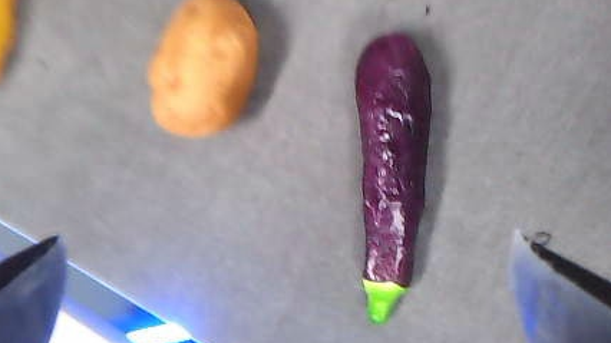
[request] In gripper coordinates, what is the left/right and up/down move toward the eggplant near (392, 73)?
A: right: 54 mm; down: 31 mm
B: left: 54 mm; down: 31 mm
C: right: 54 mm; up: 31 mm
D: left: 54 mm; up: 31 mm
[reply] A
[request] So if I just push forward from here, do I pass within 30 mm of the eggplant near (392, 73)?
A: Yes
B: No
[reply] B
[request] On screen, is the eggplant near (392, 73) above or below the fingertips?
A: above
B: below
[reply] A
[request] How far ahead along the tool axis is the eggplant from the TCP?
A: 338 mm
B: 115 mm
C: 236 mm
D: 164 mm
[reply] C
